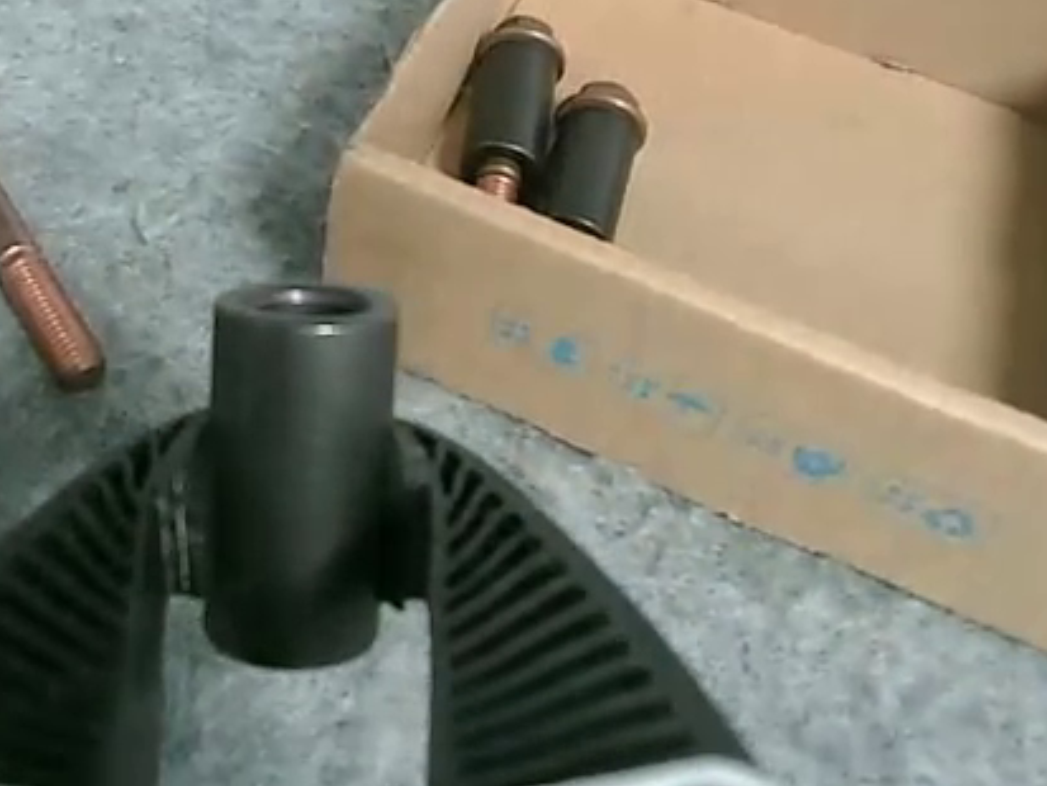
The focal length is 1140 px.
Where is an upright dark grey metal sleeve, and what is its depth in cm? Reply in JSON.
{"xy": [300, 379], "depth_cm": 11.3}
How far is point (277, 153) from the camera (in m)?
0.253
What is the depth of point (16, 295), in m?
0.215
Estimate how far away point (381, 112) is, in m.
0.198
